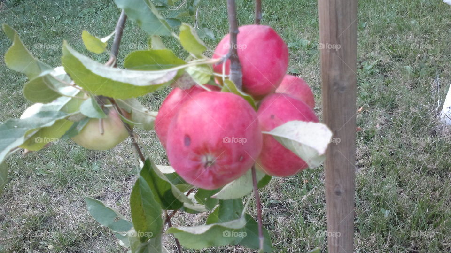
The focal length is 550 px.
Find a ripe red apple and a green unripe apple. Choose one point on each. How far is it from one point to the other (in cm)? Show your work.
Ripe red apple: pixel (213, 139), depth ≈ 39.4 cm
Green unripe apple: pixel (108, 135), depth ≈ 49.4 cm
Gap across the image ≈ 9.7 cm
Depth gap = 49.4 - 39.4 = 10.0 cm
Distance = √(gap across the image² + depth gap²) = √(9.7² + 10.0²) = 13.9 cm
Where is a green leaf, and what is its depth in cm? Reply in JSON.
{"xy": [112, 76], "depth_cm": 38.6}
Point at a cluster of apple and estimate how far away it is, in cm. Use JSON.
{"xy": [232, 120], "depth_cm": 39.5}
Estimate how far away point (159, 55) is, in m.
0.426
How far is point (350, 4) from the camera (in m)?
0.518
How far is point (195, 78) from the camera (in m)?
0.431
